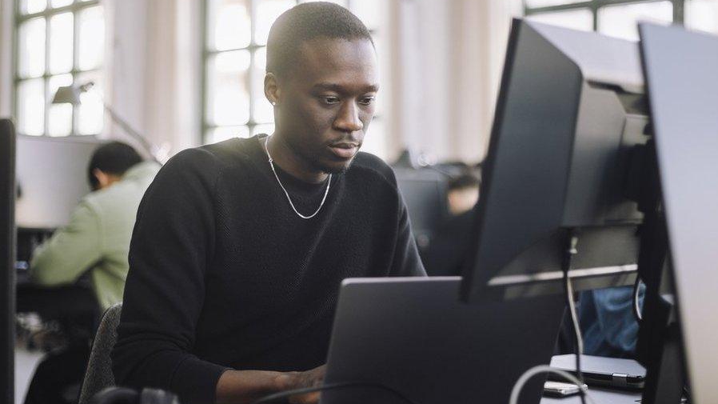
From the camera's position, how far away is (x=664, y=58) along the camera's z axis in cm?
69

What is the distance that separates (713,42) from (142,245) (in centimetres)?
77

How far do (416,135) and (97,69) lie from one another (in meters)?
3.59

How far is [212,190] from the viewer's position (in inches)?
49.7

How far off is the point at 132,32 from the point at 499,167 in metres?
6.96

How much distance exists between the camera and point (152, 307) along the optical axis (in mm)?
1147

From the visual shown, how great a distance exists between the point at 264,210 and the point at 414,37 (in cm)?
439

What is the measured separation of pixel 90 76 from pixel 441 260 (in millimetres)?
5313

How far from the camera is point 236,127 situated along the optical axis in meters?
7.12

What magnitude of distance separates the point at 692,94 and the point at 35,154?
3.33m

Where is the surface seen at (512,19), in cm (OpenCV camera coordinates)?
(14, -16, 78)

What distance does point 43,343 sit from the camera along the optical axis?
17.9ft

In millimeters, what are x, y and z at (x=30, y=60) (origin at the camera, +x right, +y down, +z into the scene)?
(-3281, -1415, 8675)

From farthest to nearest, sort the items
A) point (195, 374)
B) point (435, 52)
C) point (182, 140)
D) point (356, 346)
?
point (182, 140) > point (435, 52) > point (195, 374) > point (356, 346)

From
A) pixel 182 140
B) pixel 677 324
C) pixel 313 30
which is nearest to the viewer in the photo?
pixel 677 324

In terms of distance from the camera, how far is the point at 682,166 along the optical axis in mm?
681

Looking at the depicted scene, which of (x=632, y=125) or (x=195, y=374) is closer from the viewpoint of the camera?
(x=632, y=125)

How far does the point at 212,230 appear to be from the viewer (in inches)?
49.2

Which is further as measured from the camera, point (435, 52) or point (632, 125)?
point (435, 52)

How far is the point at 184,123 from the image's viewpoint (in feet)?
23.3

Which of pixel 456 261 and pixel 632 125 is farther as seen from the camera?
pixel 456 261

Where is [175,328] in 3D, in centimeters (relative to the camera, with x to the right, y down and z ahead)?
(-24, 17, 116)

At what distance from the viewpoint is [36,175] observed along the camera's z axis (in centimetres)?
362
